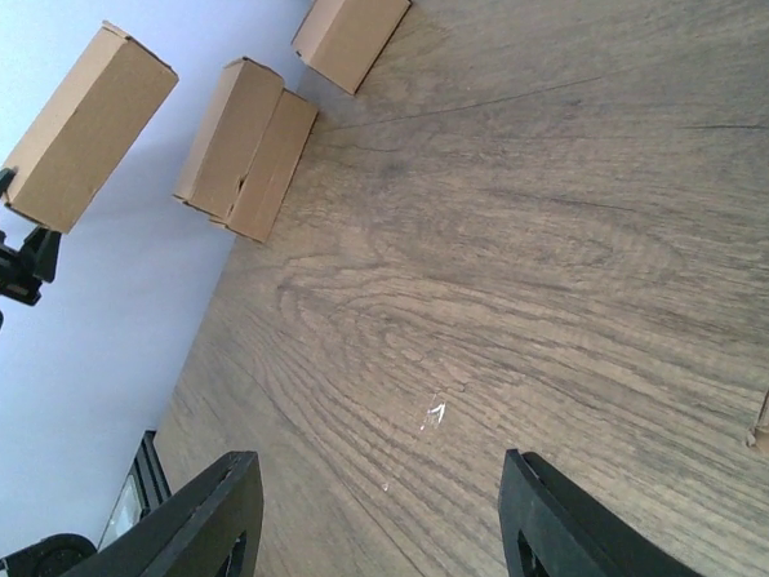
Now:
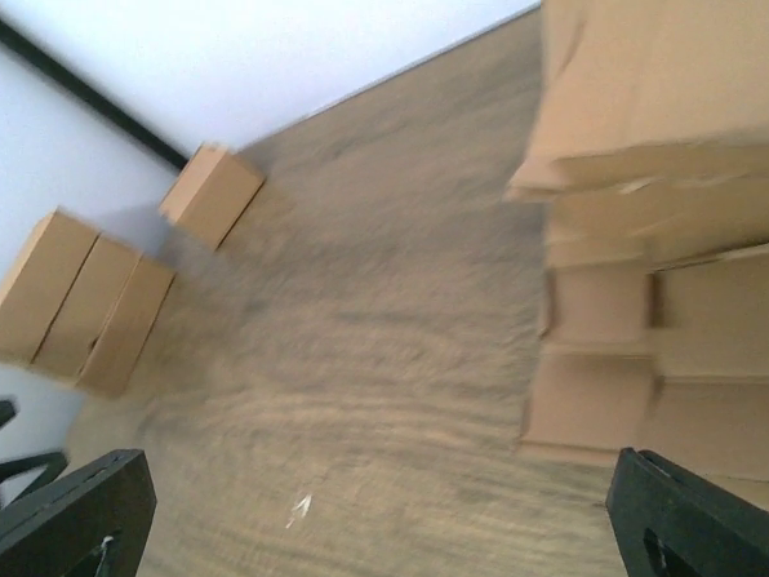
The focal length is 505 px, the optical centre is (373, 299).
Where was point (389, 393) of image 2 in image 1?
[554, 301]
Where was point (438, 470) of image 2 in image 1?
[612, 415]
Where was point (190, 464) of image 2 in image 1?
[325, 335]
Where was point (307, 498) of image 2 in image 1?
[443, 405]
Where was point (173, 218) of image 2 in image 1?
[307, 56]
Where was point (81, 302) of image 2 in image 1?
[220, 154]
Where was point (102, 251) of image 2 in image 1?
[236, 96]
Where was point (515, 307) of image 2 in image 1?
out of view
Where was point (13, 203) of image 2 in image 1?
[151, 42]
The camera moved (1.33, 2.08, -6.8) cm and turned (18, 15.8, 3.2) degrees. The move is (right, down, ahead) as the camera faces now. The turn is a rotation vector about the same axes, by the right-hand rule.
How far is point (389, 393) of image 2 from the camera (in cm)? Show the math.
In image 1: (554, 301)
Lens distortion: small
Without the rotation = (554, 301) rotated by (-18, -15.8, -3.2) degrees = (416, 455)
Disparity in y = 455 − 393 = 62 px
Pixels from centre = 455 − 299 = 156 px
Depth = (focal length × move down − pixels from centre × move ahead) ÷ disparity = (505 × 2.08 − 156 × (-6.8)) ÷ 62 = (1050.4 − (-1060.8)) ÷ 62 = 2111.2 ÷ 62 = 34.1 cm
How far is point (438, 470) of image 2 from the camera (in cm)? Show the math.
In image 1: (612, 415)
Lens distortion: small
Without the rotation = (612, 415) rotated by (-18, -15.8, -3.2) degrees = (486, 571)
Disparity in y = 571 − 470 = 101 px
Pixels from centre = 571 − 299 = 272 px
Depth = (focal length × move down − pixels from centre × move ahead) ÷ disparity = (505 × 2.08 − 272 × (-6.8)) ÷ 101 = (1050.4 − (-1849.6)) ÷ 101 = 2900 ÷ 101 = 28.7 cm
